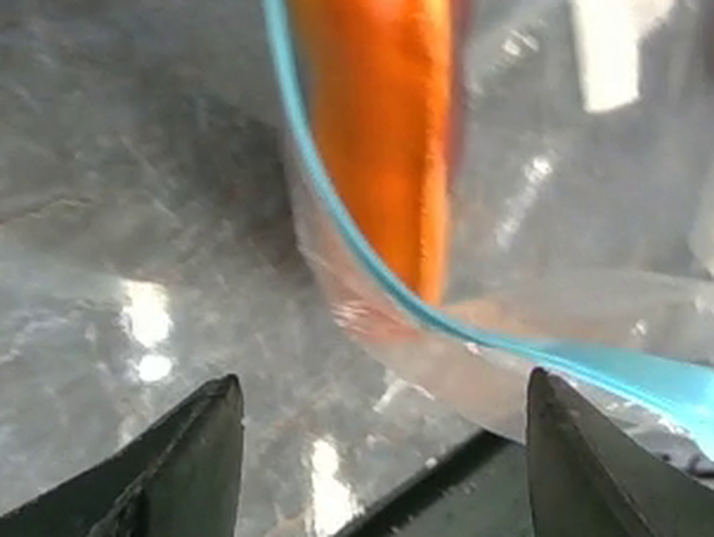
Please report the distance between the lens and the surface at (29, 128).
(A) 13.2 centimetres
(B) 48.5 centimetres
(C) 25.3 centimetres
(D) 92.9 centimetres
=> C
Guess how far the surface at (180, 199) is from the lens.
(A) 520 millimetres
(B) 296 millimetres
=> B
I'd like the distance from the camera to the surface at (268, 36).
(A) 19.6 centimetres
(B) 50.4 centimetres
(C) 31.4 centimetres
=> C
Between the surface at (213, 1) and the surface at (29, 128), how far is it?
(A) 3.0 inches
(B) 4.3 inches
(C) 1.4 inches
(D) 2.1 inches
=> A
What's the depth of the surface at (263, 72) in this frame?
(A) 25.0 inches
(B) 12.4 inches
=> B
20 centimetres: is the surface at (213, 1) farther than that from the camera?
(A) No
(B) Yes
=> B
